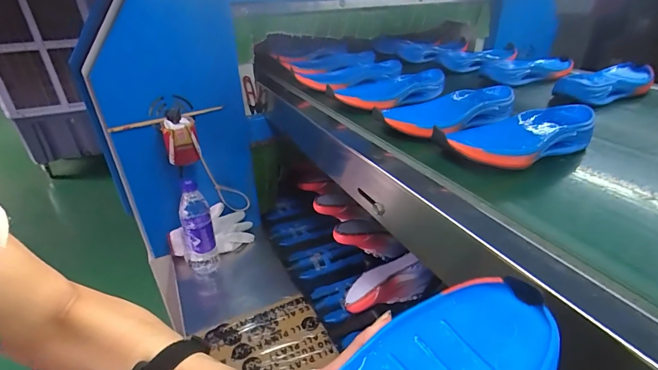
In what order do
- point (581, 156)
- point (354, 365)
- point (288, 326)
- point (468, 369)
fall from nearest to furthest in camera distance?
point (468, 369) < point (354, 365) < point (581, 156) < point (288, 326)

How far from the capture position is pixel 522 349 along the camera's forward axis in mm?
214

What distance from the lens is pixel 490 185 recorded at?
1.369 feet

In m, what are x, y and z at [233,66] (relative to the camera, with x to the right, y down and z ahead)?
(-0.220, -0.272, 0.818)

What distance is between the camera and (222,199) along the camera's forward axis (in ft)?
2.903

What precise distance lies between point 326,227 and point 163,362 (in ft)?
2.340

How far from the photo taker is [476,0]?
0.941 m

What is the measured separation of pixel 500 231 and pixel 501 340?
11.9cm

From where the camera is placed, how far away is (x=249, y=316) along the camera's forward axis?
71.3 centimetres

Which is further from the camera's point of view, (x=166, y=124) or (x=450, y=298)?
(x=166, y=124)

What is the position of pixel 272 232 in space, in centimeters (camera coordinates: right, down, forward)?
(-15.5, 13.1, 97.3)

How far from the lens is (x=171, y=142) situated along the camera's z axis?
71.9 centimetres

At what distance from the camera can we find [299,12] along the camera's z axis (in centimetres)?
83.3

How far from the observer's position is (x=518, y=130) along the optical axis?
0.481 meters

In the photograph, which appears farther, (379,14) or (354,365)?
(379,14)

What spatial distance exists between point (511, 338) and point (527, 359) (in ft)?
0.047

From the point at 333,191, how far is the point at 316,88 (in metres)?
0.367

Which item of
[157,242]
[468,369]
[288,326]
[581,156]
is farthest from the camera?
[157,242]

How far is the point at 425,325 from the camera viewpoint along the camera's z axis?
254 millimetres

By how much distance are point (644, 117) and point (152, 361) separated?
0.746m

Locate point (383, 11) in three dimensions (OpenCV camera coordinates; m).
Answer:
(0.139, -0.442, 0.906)

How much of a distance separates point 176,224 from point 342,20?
642mm

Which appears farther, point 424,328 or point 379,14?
point 379,14
